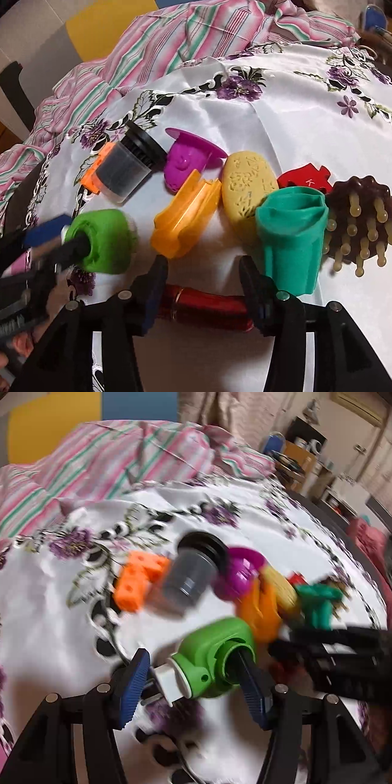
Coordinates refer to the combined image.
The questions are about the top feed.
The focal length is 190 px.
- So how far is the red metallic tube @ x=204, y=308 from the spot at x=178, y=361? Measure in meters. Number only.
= 0.058
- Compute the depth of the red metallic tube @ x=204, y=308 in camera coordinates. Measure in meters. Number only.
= 0.095
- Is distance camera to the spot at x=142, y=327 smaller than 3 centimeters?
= No
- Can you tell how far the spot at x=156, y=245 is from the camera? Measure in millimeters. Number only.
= 125
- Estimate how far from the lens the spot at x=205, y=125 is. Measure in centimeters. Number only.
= 19.5
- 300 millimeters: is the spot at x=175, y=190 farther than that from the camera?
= No
